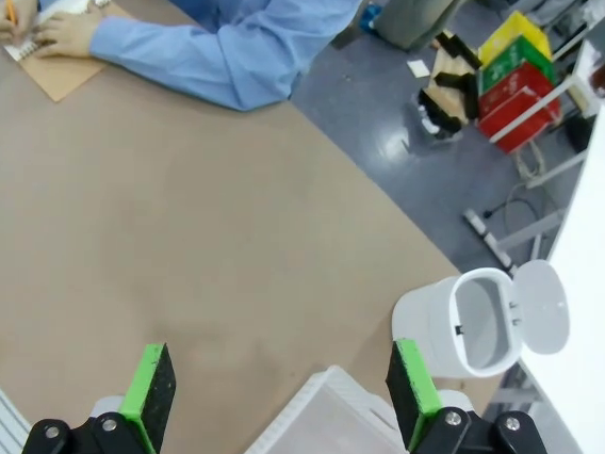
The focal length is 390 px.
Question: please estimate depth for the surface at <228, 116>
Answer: Roughly 563 millimeters.

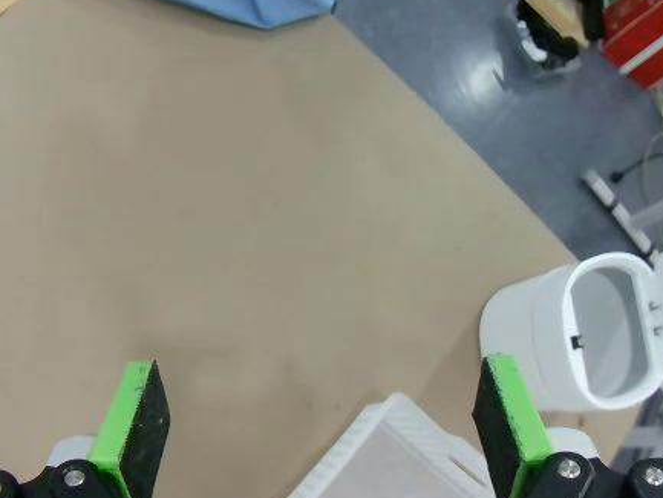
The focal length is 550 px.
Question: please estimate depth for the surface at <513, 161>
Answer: Roughly 1702 millimeters.

